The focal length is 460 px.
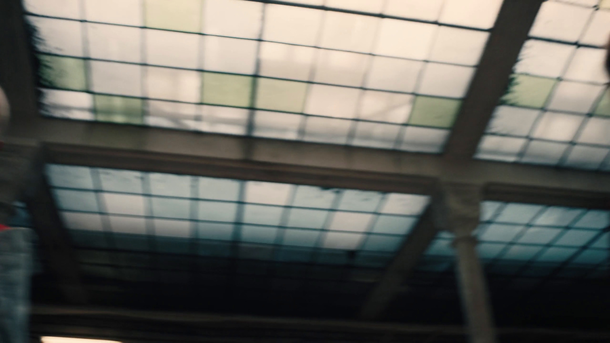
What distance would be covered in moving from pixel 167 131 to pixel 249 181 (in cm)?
312

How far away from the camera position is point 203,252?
1942cm

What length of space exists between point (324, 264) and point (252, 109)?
9148 millimetres

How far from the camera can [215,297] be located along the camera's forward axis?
22641mm

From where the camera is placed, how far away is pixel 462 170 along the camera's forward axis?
48.2 feet

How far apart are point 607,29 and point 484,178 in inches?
205

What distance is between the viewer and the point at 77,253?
19.3 metres

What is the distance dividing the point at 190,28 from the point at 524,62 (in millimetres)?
9035

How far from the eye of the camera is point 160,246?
62.2ft

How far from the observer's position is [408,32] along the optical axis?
1203 centimetres

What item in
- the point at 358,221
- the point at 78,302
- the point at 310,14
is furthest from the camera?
the point at 78,302

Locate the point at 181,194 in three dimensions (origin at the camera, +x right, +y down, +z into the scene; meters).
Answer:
(-4.30, 0.81, 16.06)

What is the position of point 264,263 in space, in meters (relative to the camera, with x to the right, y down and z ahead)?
(-1.79, 4.01, 20.16)

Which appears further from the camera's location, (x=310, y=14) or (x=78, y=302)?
(x=78, y=302)

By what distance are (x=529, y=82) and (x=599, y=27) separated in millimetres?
2086

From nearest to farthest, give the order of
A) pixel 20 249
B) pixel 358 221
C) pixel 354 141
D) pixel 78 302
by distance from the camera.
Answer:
pixel 20 249 < pixel 354 141 < pixel 358 221 < pixel 78 302

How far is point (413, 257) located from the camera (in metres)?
18.6

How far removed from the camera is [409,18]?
11797 millimetres

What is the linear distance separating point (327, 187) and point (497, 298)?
13579mm

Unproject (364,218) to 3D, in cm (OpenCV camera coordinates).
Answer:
(222, 175, 1731)

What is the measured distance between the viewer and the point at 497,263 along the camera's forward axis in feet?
67.5

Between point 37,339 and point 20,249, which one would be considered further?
point 37,339

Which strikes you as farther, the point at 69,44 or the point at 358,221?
the point at 358,221
